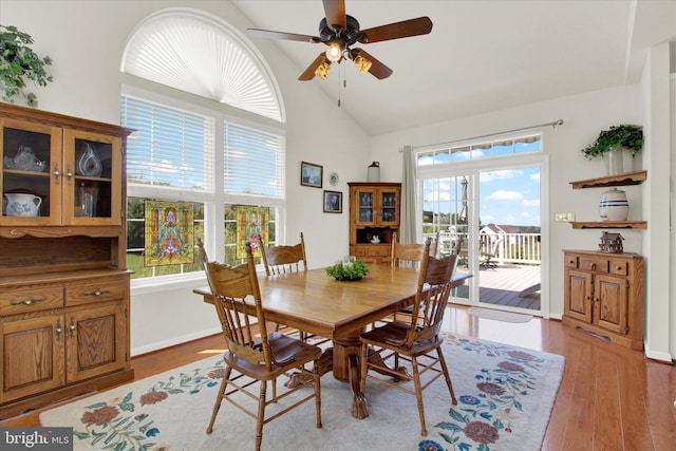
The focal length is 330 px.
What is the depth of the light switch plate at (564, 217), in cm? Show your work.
Edge pixels: (554, 217), (575, 217)
True size ≈ 26.0 cm
Size in the image = 575 - 554 = 21 px
Depth = focal length · true size / size in the image = 330 · 26.0 / 21 = 408.6 cm
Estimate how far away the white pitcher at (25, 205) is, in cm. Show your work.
Edge pixels: (6, 205), (41, 204)
True size ≈ 23.8 cm
Size in the image = √((41 - 6)² + (205 - 204)²) = 35 px
Depth = focal length · true size / size in the image = 330 · 23.8 / 35 = 224.4 cm
